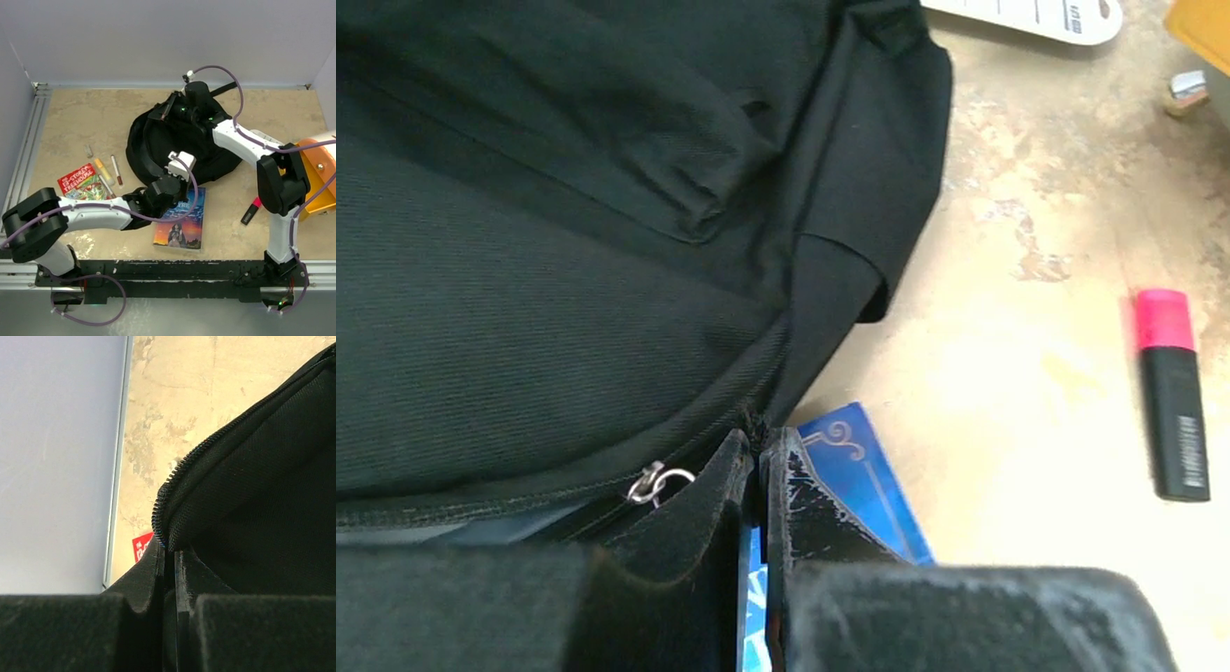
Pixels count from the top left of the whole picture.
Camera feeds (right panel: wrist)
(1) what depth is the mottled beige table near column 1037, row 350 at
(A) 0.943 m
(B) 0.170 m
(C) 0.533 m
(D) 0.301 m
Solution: D
